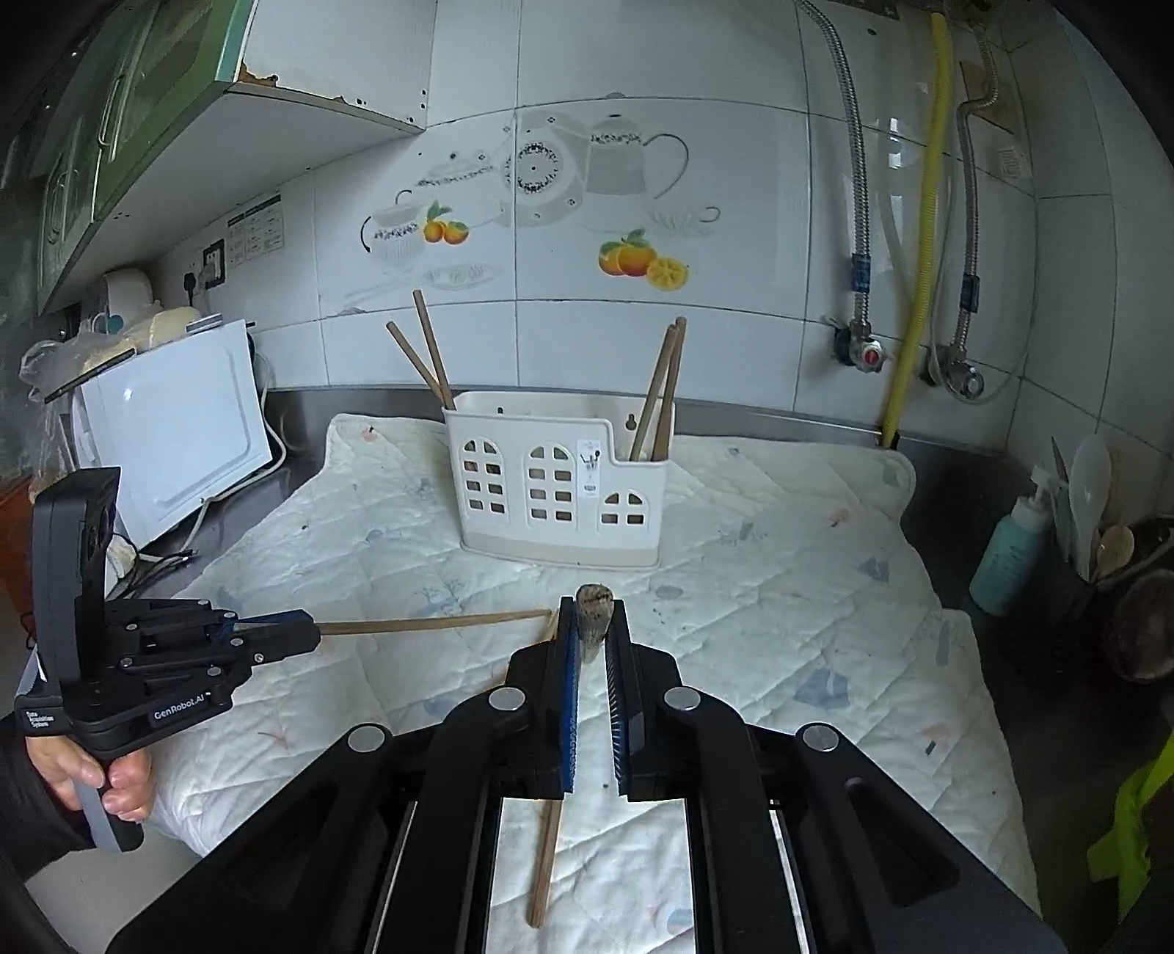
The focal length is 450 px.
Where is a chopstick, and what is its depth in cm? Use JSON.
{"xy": [593, 610], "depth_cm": 11.8}
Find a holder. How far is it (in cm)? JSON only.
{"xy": [558, 485], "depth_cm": 37.6}
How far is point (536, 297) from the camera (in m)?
0.49
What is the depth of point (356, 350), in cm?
57.5
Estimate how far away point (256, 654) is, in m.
0.17
